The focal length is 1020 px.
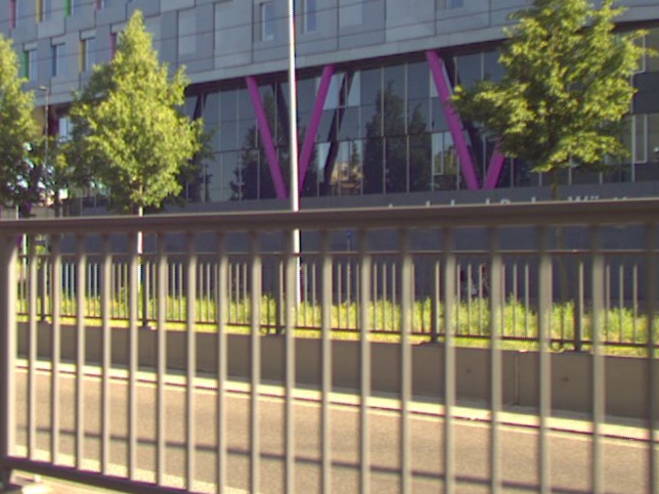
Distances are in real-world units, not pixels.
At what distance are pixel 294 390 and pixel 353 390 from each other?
0.67m

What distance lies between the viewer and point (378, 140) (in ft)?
178

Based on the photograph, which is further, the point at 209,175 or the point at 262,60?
the point at 209,175

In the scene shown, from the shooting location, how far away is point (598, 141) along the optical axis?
120 ft

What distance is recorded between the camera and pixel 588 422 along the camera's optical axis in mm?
9957

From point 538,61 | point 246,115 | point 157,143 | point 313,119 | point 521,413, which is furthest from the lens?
point 246,115

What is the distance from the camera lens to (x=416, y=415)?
410 inches

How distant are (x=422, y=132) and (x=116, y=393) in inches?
1666

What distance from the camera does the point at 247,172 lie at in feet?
194

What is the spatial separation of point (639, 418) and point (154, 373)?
569 centimetres

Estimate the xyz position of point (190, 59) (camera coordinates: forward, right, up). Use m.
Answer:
(58.73, -8.07, 10.58)

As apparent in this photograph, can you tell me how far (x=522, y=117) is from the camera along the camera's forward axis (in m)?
35.5

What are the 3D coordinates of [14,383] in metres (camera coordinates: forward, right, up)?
(12.16, -3.87, -1.64)

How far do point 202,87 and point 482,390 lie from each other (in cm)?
4980

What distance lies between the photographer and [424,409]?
10514 millimetres

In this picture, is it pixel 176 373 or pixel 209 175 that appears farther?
pixel 209 175

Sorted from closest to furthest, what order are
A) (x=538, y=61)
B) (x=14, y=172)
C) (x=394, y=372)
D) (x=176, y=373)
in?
(x=394, y=372) → (x=176, y=373) → (x=538, y=61) → (x=14, y=172)

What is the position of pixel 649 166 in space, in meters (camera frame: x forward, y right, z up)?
(47.33, 13.47, 3.43)

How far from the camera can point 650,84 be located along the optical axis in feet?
155

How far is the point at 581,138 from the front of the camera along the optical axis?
3590 cm

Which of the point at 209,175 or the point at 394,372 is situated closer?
the point at 394,372

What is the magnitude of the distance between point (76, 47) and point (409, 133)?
23563mm

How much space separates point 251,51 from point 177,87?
982cm
